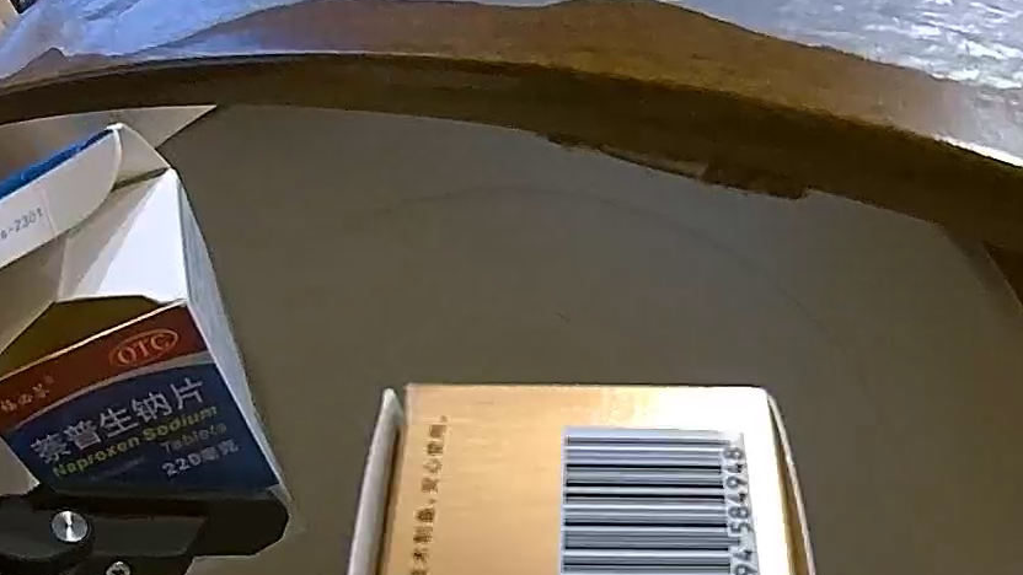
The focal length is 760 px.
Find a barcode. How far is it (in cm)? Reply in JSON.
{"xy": [657, 533], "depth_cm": 8.2}
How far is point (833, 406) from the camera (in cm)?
13.0
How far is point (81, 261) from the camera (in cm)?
10.0
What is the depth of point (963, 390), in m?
0.118
